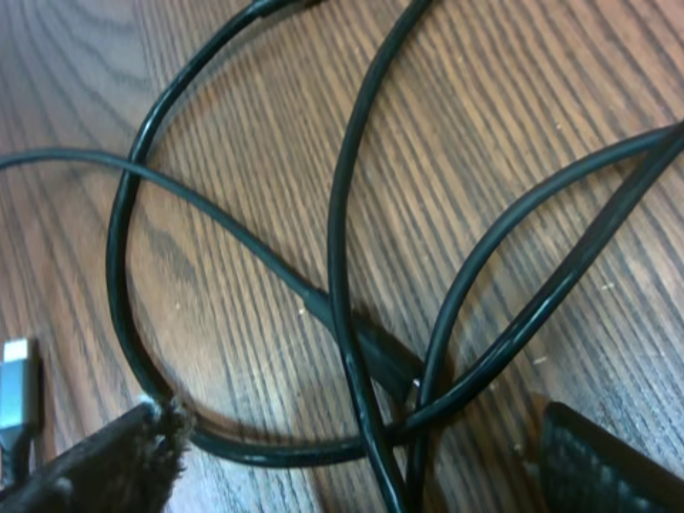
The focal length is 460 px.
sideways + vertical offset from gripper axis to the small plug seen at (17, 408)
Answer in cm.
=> 10.5 left / 2.8 down
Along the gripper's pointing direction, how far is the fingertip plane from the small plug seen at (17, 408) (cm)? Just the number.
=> 3.3
